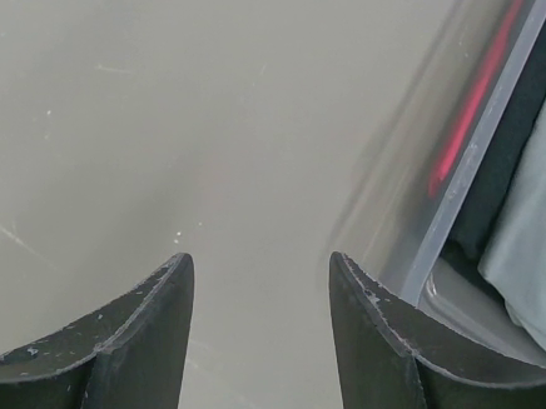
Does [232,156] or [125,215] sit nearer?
[125,215]

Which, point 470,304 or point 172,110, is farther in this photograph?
point 470,304

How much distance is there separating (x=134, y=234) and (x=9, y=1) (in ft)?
0.538

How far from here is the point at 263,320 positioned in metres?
0.331

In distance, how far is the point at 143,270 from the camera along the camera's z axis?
0.308 metres

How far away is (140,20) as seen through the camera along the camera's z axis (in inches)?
12.82

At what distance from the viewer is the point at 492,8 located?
0.433 meters

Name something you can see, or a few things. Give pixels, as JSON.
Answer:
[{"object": "bin", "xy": [425, 212]}]

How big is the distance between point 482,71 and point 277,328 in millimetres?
257

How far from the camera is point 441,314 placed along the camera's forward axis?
0.373 meters

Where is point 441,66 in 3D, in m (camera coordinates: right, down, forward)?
(0.140, -0.115, 0.405)

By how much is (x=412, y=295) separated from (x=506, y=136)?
15.3 cm

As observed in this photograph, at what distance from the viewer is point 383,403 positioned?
83 millimetres

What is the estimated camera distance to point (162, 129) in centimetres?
32.2

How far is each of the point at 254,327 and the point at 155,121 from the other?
5.94 inches

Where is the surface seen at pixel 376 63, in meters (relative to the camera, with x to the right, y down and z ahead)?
(0.081, -0.112, 0.384)

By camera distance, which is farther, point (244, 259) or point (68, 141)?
point (244, 259)

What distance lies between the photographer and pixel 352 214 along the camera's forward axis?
0.362 m
